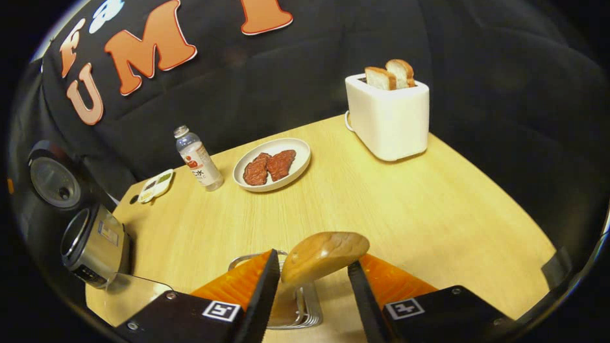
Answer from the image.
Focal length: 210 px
Q1. What's the length of the vector from the point at (378,98) to the point at (335,6) in inches? Reply in plain English.
A1. The estimated distance from the point at (335,6) to the point at (378,98) is 18 inches.

Q2. I need the actual distance from the point at (231,194) to the point at (418,134), not the on-screen one. Measure in inches. Reply in plain English.
A2. The segment joining the point at (231,194) and the point at (418,134) has a length of 17 inches.

Q3. How much distance separates the camera from the point at (231,194) in inches? Reply in plain English.
A3. The depth at the point at (231,194) is 18 inches.

